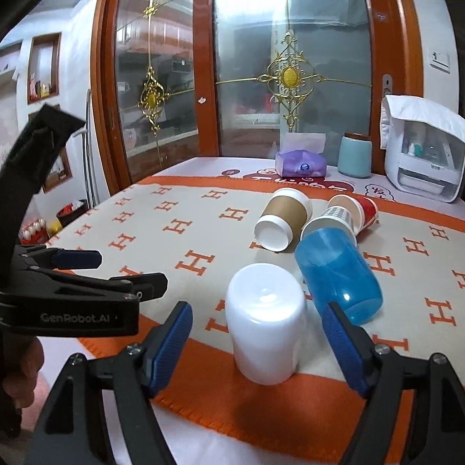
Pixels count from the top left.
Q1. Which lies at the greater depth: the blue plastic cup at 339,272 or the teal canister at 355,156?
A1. The teal canister

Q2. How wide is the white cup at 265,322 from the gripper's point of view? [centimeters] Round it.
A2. Around 5 cm

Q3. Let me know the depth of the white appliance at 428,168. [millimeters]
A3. Around 451 mm

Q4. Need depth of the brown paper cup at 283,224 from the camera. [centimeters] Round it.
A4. Around 29 cm

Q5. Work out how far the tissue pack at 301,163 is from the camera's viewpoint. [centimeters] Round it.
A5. Around 58 cm

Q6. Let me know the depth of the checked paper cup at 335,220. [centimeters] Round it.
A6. Around 25 cm

